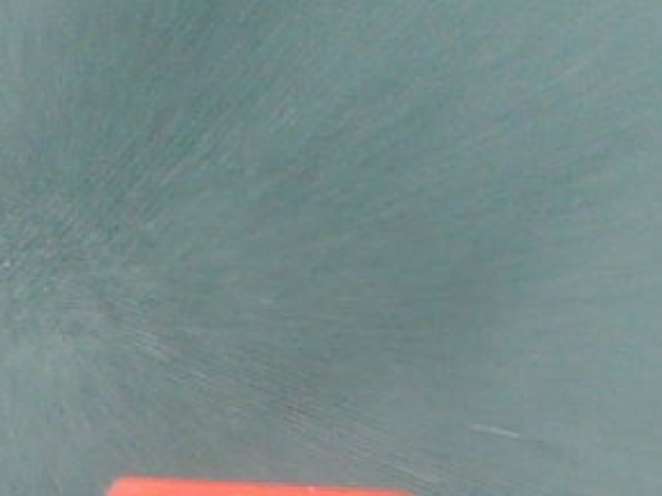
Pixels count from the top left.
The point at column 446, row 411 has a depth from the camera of 26 cm.
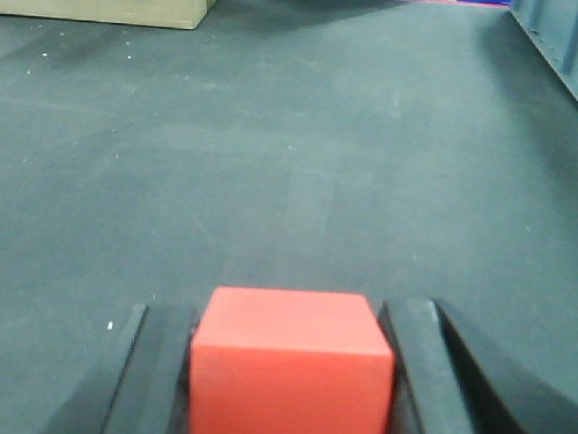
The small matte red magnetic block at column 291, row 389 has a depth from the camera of 9 cm.
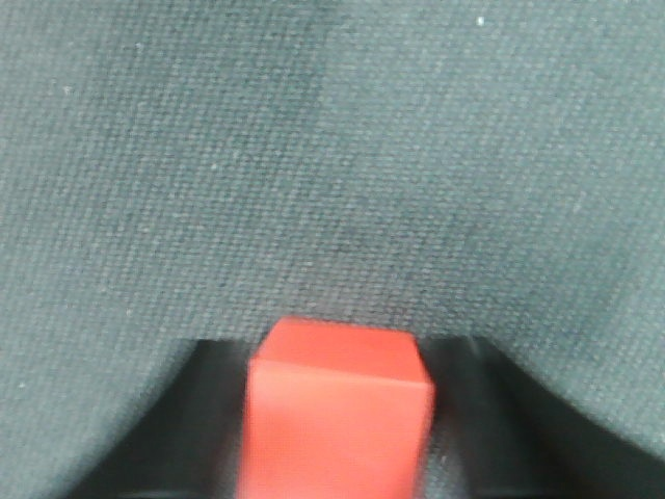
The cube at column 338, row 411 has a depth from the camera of 9 cm.
